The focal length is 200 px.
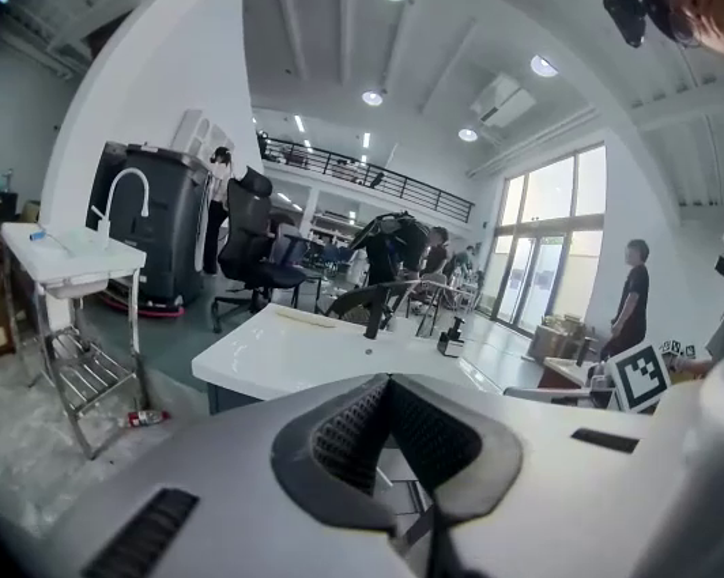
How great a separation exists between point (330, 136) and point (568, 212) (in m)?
6.782

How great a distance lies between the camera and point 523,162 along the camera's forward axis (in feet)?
13.117

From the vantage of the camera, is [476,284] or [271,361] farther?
[476,284]

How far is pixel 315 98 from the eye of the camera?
4.687 metres

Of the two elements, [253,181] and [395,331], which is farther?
[253,181]

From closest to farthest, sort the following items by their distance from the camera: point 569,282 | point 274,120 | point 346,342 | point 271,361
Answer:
point 271,361 → point 346,342 → point 569,282 → point 274,120

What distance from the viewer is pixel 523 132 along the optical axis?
345.0 cm

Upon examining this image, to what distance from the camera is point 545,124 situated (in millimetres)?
2740

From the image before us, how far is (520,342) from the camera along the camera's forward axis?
10.624 ft

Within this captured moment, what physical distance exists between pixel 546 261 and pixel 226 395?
5.325m

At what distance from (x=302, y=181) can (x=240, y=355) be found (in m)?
6.411

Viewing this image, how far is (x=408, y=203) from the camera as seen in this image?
18.953ft

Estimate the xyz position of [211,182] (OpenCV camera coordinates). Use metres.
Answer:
(-1.153, -0.770, 1.274)

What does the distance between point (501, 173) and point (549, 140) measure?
1816 millimetres

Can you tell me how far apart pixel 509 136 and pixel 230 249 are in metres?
6.859

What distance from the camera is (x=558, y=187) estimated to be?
3.129m

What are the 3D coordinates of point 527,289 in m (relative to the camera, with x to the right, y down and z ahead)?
(3.749, 0.052, 3.834)

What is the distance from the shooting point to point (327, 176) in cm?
561.7

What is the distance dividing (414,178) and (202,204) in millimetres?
6130

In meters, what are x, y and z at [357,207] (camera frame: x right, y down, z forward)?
(-0.178, -2.517, 6.063)

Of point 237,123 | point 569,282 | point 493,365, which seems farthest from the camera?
point 569,282

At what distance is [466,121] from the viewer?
14.272 feet
